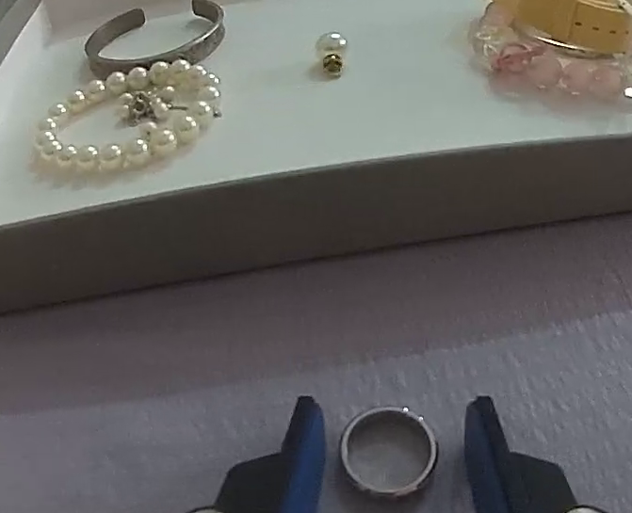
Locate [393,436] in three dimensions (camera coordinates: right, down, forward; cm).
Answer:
(1.7, 4.0, 12.5)

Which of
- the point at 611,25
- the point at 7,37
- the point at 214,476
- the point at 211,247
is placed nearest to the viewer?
the point at 214,476

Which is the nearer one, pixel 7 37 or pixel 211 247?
pixel 211 247

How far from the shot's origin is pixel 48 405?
0.453 feet

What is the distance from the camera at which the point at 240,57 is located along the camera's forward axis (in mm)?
239

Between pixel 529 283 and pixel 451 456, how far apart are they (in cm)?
5.6

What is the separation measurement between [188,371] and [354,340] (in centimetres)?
4.3

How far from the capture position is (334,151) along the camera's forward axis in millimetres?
192

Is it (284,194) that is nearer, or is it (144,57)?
(284,194)

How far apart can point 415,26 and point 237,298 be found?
161 mm

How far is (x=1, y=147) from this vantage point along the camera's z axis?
0.707 ft

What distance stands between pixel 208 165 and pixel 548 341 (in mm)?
122

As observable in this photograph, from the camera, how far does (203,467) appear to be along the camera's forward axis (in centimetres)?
12.5

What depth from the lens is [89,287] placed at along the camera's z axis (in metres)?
0.153

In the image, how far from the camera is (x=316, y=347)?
144 mm

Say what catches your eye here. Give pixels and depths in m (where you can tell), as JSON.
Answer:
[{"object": "grey tray", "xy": [305, 227], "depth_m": 0.148}, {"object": "silver ring", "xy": [390, 453]}, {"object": "silver cuff", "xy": [154, 34], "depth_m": 0.262}, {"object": "pearl bracelet", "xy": [117, 133]}, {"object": "pearl earring", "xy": [329, 53], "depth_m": 0.224}, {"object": "pink bead bracelet", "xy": [569, 67]}]

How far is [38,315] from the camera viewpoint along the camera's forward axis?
0.157 m

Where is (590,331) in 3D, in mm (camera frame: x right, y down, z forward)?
(71, 20, 139)
